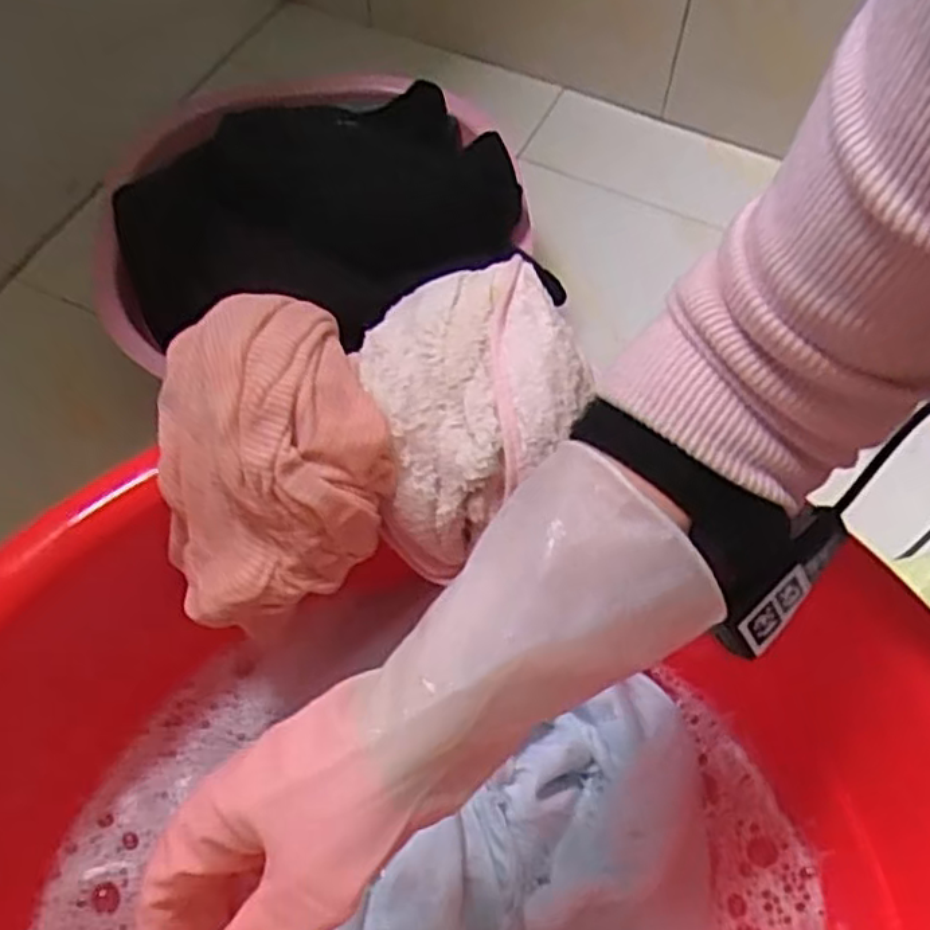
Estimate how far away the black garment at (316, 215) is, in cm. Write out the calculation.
Endpoints: (116, 252), (522, 189)
True size ≈ 29.7 cm
Size in pixels = √((522 - 116)² + (252 - 189)²) = 411 px
Focal length ≈ 860 px
Depth = focal length · true size / size in pixels = 860 · 29.7 / 411 = 62.1 cm
